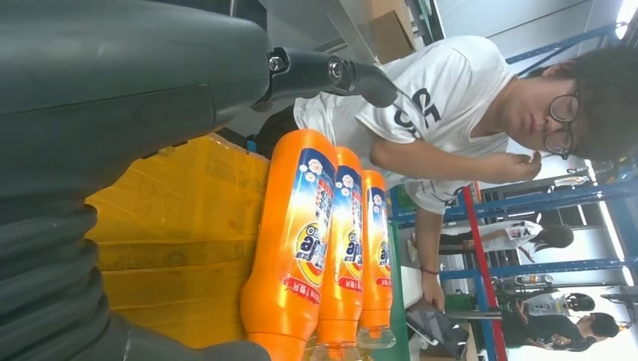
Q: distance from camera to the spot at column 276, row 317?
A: 300mm.
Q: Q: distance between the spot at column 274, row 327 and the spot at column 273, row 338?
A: 9mm.
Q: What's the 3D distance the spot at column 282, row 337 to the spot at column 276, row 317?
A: 19mm.
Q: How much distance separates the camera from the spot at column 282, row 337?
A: 299mm.
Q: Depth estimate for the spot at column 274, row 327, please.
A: 299mm.
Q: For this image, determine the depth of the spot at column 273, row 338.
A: 297mm.
